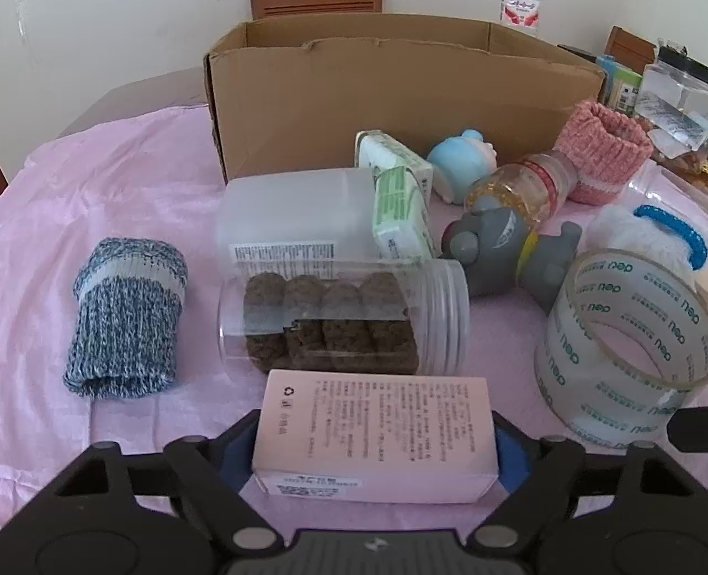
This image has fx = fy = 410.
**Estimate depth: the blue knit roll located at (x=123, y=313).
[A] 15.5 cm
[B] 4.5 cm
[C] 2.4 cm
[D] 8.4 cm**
[A] 15.5 cm

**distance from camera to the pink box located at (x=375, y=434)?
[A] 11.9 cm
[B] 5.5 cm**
[A] 11.9 cm

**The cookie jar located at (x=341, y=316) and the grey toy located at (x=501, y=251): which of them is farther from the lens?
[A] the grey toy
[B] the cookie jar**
[A] the grey toy

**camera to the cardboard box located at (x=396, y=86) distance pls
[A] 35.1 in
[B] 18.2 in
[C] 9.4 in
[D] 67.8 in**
[C] 9.4 in

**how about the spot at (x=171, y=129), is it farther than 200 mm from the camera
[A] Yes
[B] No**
[A] Yes

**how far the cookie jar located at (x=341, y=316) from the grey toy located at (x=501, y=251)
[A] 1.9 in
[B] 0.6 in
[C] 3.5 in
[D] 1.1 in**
[C] 3.5 in

